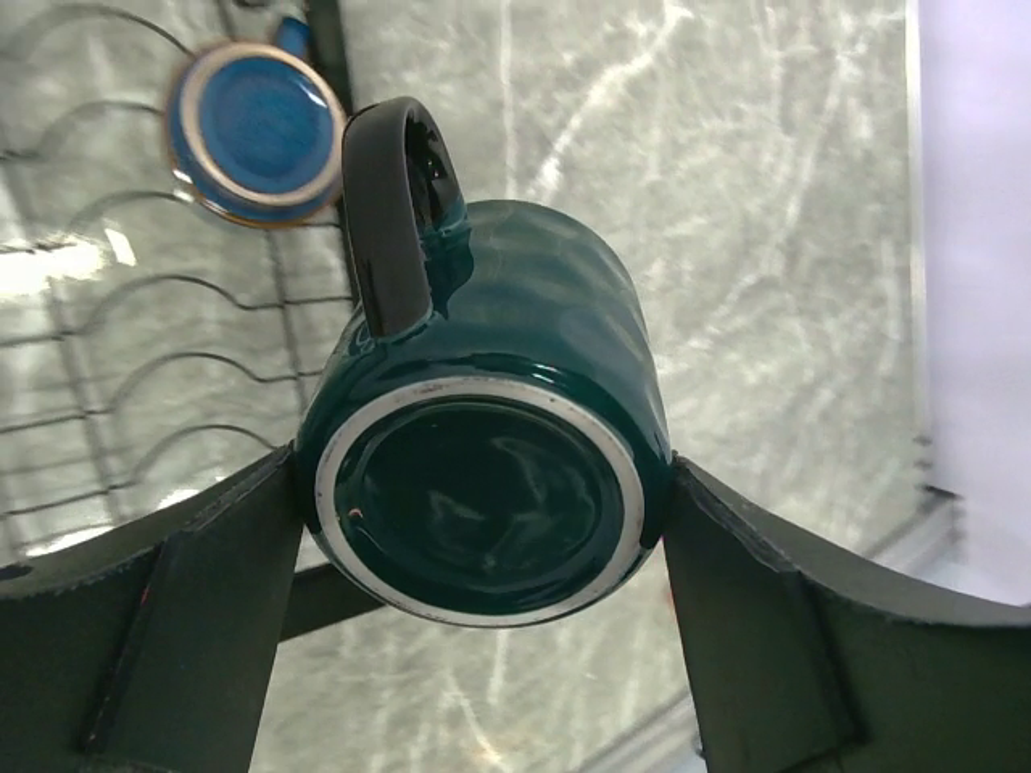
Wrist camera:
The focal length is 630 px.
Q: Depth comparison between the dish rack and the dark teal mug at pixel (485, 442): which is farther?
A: the dish rack
